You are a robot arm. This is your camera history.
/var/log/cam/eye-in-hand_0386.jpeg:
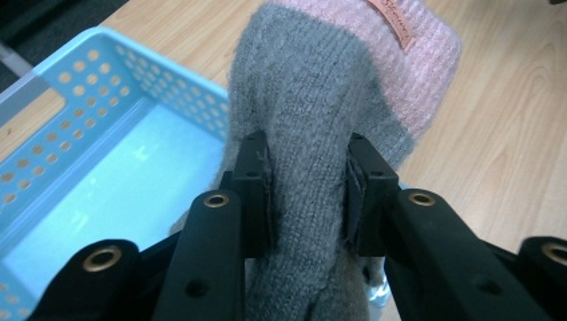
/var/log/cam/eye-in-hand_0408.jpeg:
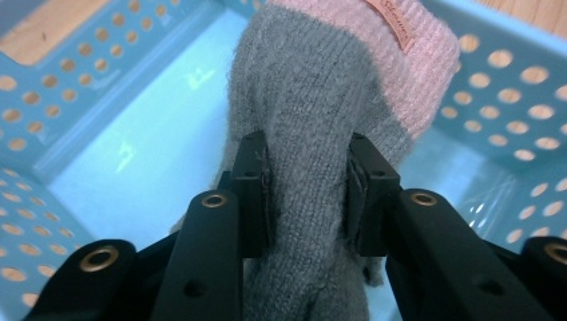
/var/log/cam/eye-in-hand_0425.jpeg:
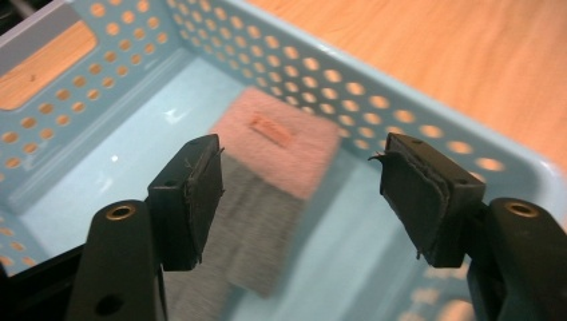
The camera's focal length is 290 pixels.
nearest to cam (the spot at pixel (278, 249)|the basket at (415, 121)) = The basket at (415, 121)
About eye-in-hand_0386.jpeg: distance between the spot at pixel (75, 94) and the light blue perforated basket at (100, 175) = 7.7cm
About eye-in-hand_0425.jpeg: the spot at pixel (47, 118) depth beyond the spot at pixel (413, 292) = 5.2cm
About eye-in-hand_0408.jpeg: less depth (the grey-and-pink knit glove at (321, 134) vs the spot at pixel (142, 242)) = The grey-and-pink knit glove at (321, 134)
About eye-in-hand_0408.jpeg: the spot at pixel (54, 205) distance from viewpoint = 18.8cm
